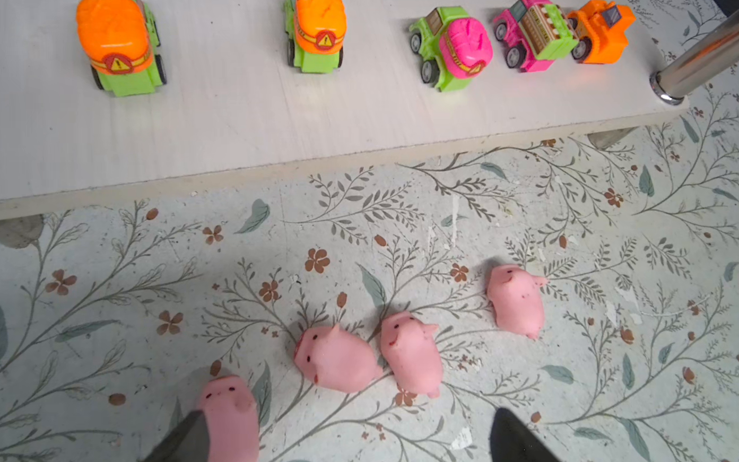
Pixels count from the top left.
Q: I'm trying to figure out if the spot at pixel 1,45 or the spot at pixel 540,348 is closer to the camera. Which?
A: The spot at pixel 1,45.
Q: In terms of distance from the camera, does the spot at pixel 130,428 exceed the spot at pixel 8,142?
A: Yep.
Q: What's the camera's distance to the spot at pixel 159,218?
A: Roughly 216 millimeters.
